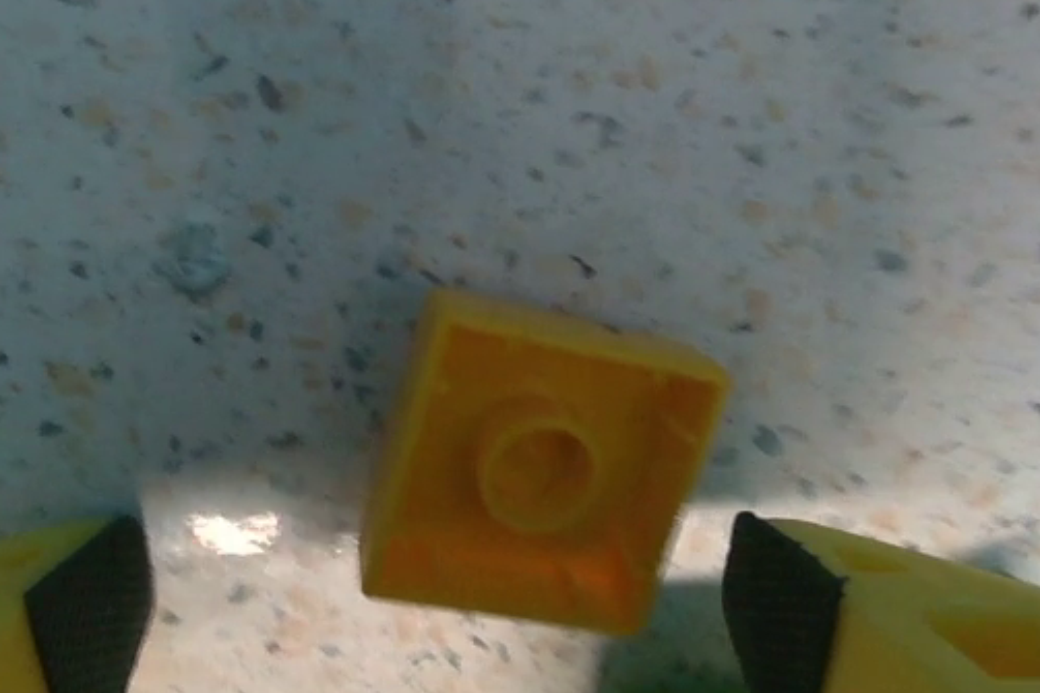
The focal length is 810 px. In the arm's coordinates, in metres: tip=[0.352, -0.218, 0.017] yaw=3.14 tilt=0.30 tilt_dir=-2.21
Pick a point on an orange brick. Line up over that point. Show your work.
Orange brick: pixel (544, 460)
Going straight down, the gripper lands at: (434, 557)
Offset right in the image ≈ 0.011 m
Offset up in the image ≈ 0.014 m
Image right, in the arm's axes = (cos(yaw), sin(yaw)) = (cos(3.14), sin(3.14)) = (-1.000, 0.002)
Image up, in the arm's axes = (-sin(yaw), cos(yaw)) = (-0.002, -1.000)
Move = offset right × image right + offset up × image up = 0.011 × (-1.000, 0.002) + 0.014 × (-0.002, -1.000) = (-0.011, -0.014) m
New position = tip + move = (0.352, -0.218) + (-0.011, -0.014) = (0.341, -0.232) m
Distance to move = √((-0.011)² + (-0.014)²) = 0.018 m
Lined up already (within 0.02 m)? 0.018 < 0.02, so yes
